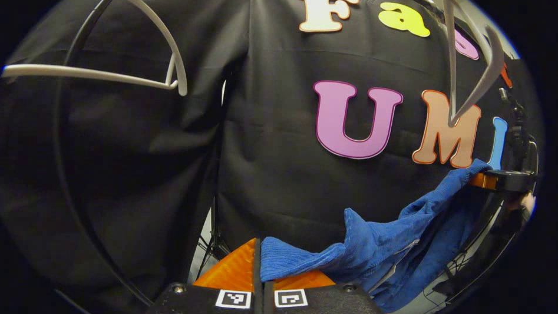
- How much extra distance from the camera does point <273, 226> have compared with point <109, 95>?
- 508 mm.
- Can you tell me which is farther away, point <199, 79> or point <225, 93>?
- Point <225, 93>.
- Distance of point <236, 36> from the lens?
- 603 mm.
- Camera-wise, point <251, 139> or point <169, 161>, which is closer?
- Point <169, 161>.
- Judging from the image, how far is point <273, 226> from point <225, 93>?
- 661 mm.
